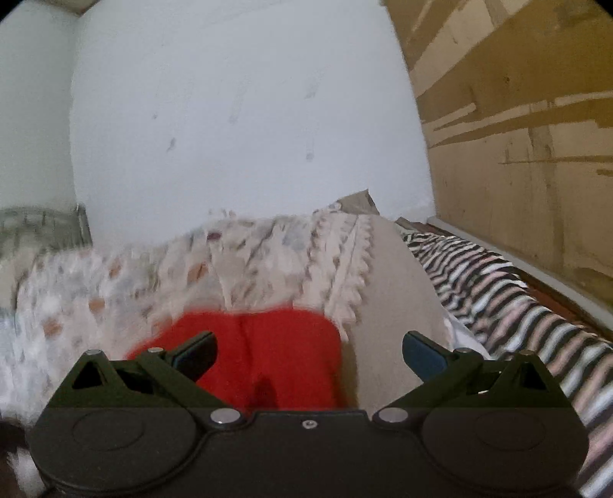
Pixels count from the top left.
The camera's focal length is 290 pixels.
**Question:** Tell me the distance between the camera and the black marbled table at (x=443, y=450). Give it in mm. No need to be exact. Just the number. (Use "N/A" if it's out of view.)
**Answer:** N/A

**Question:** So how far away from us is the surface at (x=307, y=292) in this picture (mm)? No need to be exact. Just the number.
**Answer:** 457

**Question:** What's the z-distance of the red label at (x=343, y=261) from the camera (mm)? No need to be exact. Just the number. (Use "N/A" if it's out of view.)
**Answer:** N/A

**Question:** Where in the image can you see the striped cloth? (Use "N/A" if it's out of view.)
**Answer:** (x=517, y=299)

